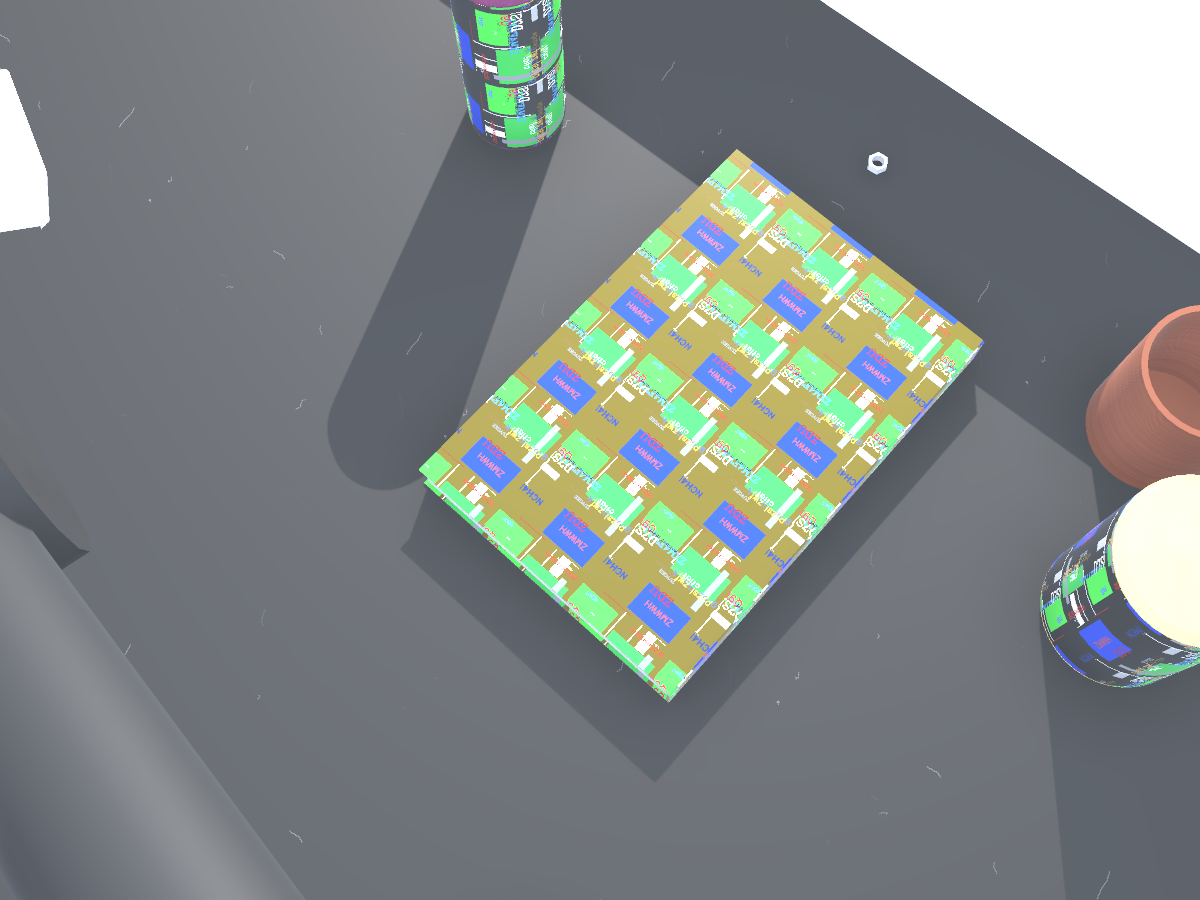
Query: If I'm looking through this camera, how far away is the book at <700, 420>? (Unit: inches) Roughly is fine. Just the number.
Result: 27
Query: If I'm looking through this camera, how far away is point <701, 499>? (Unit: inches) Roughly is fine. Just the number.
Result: 27
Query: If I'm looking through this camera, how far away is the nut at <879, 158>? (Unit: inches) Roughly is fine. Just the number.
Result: 30
